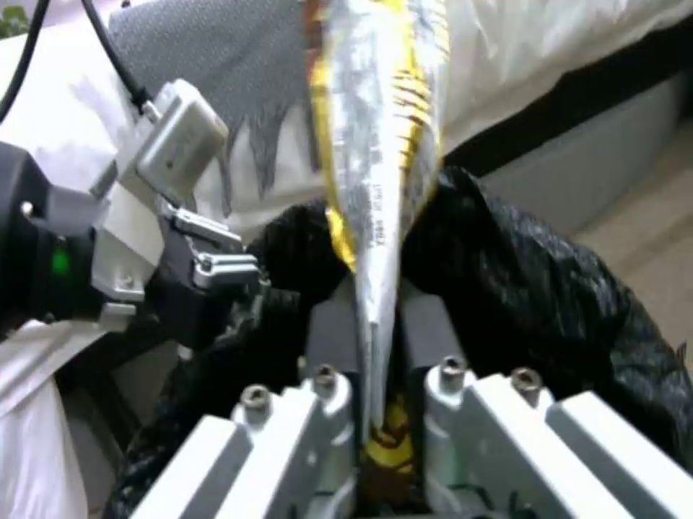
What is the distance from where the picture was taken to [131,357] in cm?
58.8

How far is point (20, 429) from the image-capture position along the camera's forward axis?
45.8cm

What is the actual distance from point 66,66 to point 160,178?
38.0cm

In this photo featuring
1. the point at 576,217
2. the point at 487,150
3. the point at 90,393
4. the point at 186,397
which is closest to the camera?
the point at 186,397

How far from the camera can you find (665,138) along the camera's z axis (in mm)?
970

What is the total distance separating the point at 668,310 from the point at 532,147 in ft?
1.105

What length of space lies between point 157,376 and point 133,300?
20.03 inches

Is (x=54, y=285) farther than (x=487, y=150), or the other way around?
(x=487, y=150)

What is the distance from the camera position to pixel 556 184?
0.813m

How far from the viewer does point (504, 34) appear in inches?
24.15

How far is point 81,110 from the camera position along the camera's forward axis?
439mm

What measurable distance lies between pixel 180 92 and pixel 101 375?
54.3cm

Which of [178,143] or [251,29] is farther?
[251,29]

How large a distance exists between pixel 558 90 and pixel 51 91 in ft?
2.885

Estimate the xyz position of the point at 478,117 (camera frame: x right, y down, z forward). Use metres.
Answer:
(0.241, -0.192, 0.657)

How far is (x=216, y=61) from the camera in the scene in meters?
0.485

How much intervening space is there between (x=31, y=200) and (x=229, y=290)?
0.320 ft

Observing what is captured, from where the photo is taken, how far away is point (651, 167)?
3.217 ft

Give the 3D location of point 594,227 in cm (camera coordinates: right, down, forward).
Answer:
(60.1, -5.3, 86.4)

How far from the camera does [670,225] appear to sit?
79.5 cm

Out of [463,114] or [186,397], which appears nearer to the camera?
[186,397]

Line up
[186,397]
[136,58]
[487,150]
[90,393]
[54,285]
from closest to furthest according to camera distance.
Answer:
[54,285] → [186,397] → [136,58] → [90,393] → [487,150]

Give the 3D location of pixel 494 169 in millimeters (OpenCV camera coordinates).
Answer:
(312, -138, 756)
